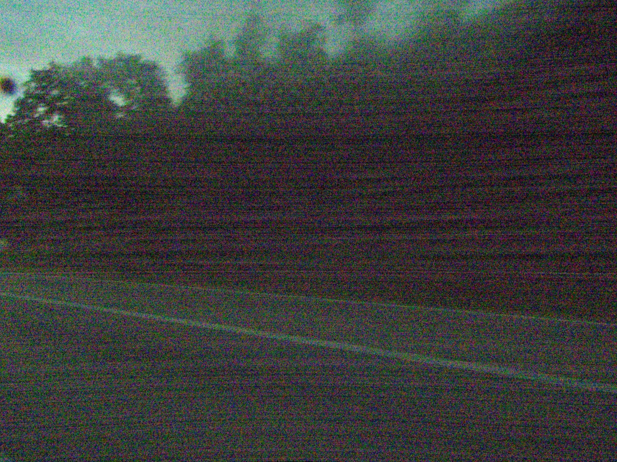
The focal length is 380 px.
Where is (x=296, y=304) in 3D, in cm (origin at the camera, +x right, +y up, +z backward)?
(-29, -169, -895)

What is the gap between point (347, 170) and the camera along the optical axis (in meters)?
15.2

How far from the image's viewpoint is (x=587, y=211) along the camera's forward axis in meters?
11.3

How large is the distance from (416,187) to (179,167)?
40.9ft

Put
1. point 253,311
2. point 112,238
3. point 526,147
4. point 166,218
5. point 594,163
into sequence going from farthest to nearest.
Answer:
point 112,238, point 166,218, point 526,147, point 594,163, point 253,311

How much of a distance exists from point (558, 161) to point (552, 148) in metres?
0.48

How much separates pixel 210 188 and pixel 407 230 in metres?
10.2

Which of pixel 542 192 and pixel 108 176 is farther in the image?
pixel 108 176

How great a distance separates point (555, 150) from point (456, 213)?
10.8ft

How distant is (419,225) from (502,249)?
2.89 meters

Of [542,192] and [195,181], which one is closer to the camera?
[542,192]

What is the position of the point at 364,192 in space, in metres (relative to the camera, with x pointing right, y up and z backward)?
(2.16, 1.42, -14.78)

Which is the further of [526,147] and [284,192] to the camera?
[284,192]

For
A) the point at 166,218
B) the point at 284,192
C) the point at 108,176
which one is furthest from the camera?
the point at 108,176

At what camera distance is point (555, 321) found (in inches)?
285

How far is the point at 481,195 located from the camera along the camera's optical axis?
41.7 ft

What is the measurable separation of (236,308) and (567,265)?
9.26 meters

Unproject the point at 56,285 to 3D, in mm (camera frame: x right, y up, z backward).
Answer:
(-8655, -1807, -12632)

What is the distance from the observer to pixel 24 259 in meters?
19.4

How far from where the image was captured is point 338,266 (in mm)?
12708

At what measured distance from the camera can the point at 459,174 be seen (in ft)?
43.1

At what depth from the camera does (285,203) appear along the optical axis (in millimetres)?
16574

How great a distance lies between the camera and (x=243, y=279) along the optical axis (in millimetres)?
12778
